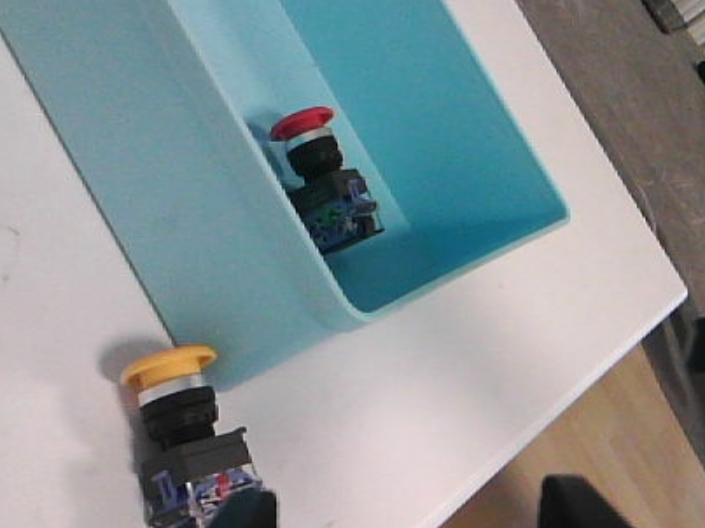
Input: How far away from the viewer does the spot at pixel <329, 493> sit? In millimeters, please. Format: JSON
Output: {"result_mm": 414}
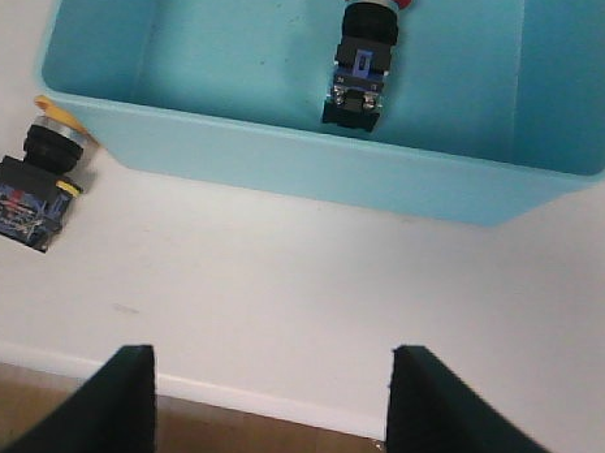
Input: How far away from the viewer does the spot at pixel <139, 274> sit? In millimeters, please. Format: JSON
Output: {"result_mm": 347}
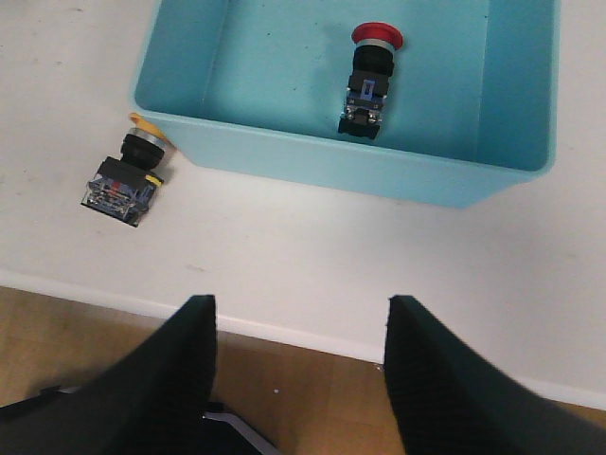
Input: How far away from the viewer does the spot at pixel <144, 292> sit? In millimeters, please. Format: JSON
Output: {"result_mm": 343}
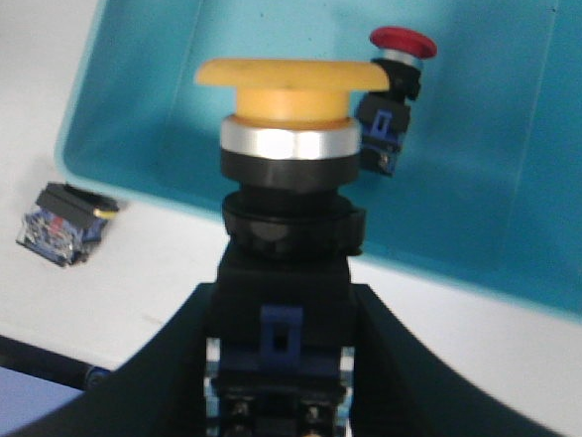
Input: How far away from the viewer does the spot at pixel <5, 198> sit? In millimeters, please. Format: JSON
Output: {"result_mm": 312}
